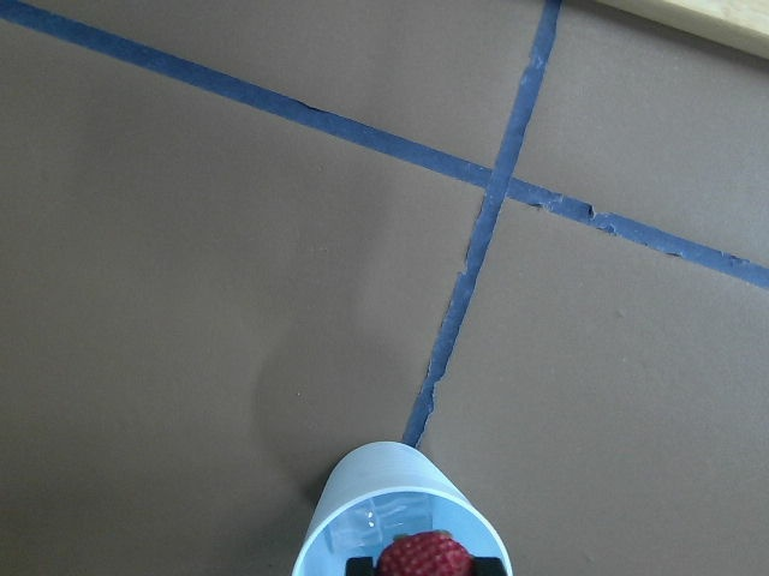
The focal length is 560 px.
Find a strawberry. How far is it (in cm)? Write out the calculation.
Location: (425, 552)
Endpoints: (382, 553), (468, 553)
Apparent size = 468 − 382 = 86 px
Physical size ≈ 2.5 cm
Distance from the camera = focal length × physical size ÷ apparent size = 560 × 2.5 ÷ 86 = 16.3 cm
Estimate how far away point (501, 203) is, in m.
0.271
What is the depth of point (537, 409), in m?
0.279
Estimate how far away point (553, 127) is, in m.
0.272
